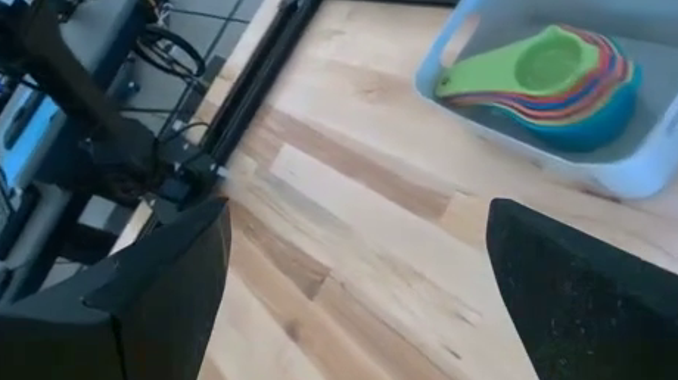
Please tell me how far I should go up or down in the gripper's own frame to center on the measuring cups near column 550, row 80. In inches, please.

Down by 1.0 in.

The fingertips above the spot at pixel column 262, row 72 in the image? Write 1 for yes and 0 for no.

0.

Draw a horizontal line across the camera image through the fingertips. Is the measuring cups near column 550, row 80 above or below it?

Above.

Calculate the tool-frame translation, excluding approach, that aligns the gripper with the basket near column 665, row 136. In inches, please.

Right by 8.0 in, down by 1.8 in.

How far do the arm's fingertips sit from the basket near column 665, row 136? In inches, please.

10.8 in.

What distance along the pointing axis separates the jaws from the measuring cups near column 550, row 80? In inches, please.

9.7 in.

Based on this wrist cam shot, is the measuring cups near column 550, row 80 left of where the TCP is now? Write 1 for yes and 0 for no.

0

